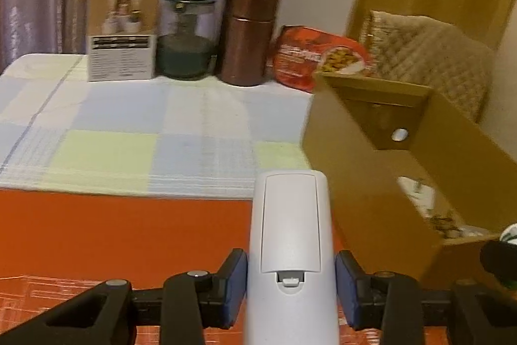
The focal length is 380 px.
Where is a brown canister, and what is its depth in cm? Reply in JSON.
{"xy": [251, 5], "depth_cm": 64.8}
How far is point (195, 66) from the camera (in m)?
0.690
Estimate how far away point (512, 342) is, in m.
0.060
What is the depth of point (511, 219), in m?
0.429
